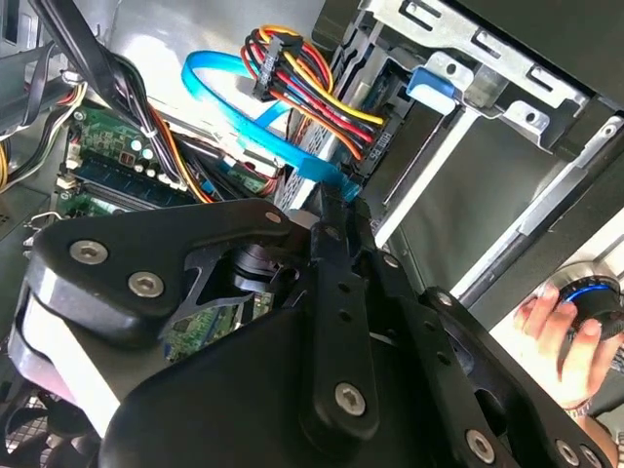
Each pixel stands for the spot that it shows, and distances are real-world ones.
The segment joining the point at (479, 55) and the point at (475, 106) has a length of 2.6 cm.
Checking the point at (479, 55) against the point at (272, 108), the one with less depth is the point at (479, 55).
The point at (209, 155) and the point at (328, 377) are 21.2 cm apart.
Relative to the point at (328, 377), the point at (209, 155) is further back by 18.7 cm.
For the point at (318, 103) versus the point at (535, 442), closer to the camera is the point at (535, 442).
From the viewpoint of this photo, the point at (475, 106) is 13.9 cm away.
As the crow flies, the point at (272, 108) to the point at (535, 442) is 19.7 cm.
